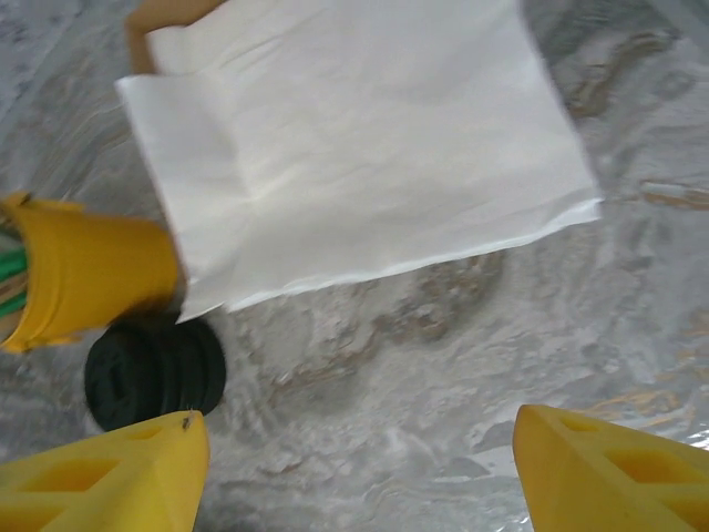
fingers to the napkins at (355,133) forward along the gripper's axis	20.9 cm
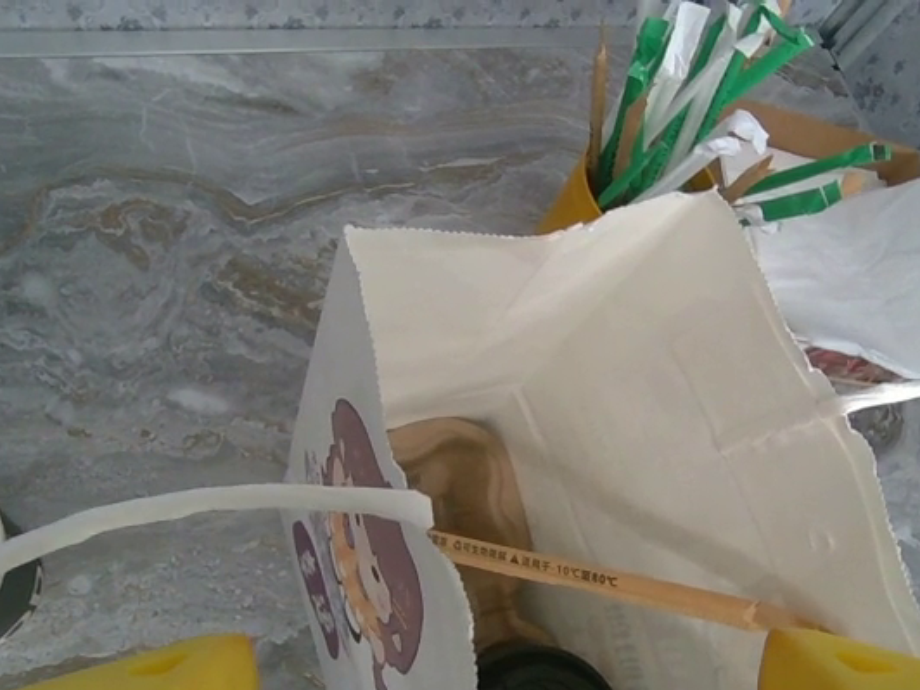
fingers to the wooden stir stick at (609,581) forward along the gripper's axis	12.1 cm
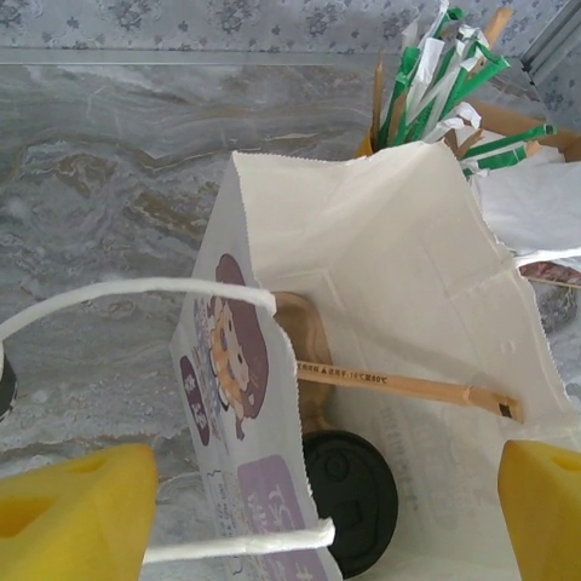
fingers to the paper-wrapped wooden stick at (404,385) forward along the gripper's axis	14.5 cm
